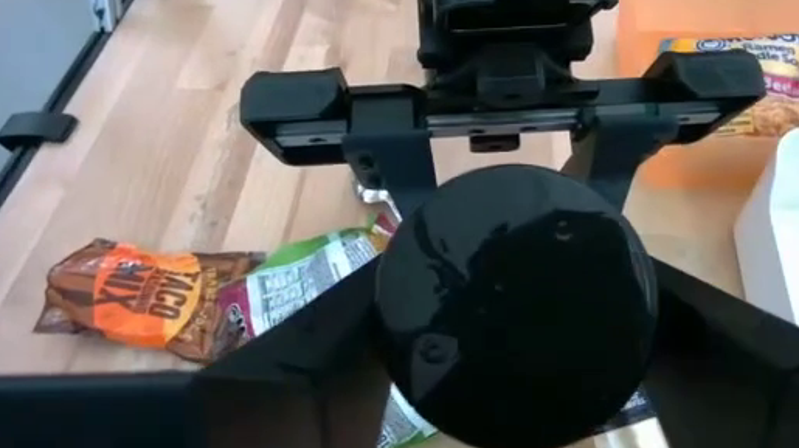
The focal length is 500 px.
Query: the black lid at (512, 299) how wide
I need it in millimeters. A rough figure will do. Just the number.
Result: 43
